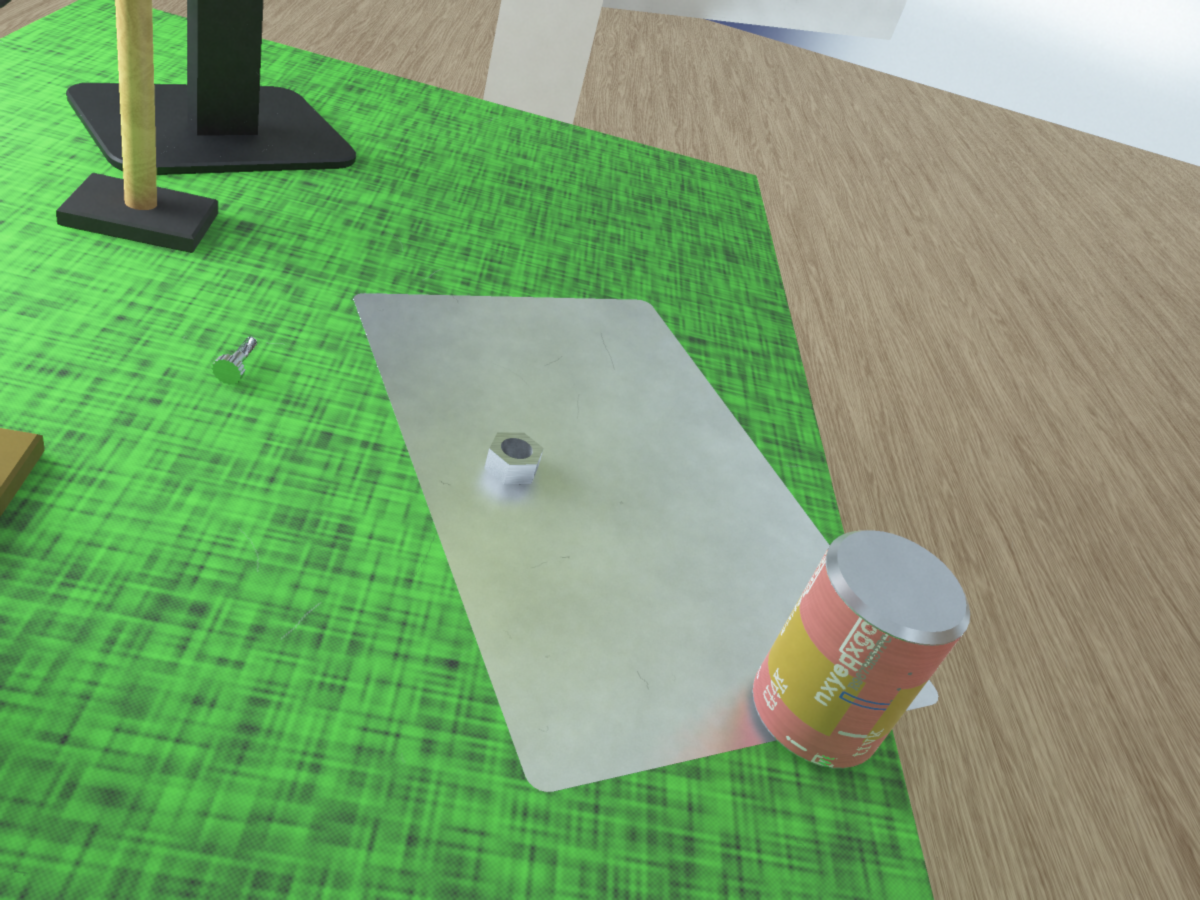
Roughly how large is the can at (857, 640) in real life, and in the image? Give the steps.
True size ≈ 12.5 cm
Edges: (781, 743), (925, 550)
Size in the image = sqrt((925 - 781)^2 + (743 - 550)^2) = 241 px
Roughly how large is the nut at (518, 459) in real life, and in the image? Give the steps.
True size ≈ 3.2 cm
Edges: (489, 450), (537, 466)
Size in the image = sqrt((537 - 489)^2 + (466 - 450)^2) = 51 px
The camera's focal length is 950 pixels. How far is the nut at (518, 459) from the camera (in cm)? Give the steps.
Depth = focal length * true size / size in the image = 950 * 3.2 / 51 = 59.6 cm
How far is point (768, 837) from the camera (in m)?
0.460
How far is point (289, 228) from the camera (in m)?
0.787
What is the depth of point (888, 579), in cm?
45.9
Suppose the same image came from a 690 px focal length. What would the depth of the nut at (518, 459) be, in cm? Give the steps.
Depth = focal length * true size / size in the image = 690 * 3.2 / 51 = 43.3 cm
